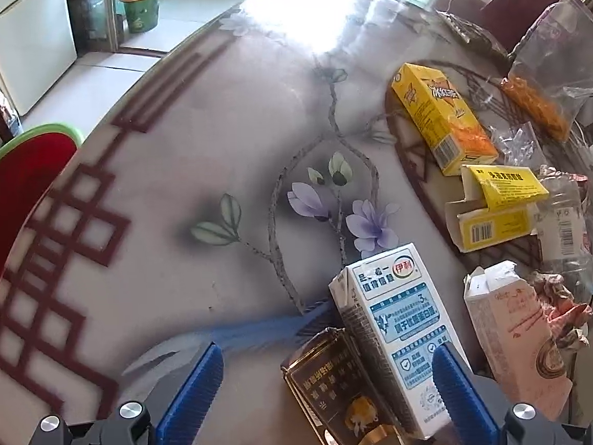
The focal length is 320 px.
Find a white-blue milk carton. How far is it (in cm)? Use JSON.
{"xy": [395, 335], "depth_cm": 16.8}
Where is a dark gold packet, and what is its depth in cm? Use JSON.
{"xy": [333, 397], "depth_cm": 16.8}
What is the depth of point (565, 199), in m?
0.250
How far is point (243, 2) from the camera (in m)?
0.315
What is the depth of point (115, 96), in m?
1.031
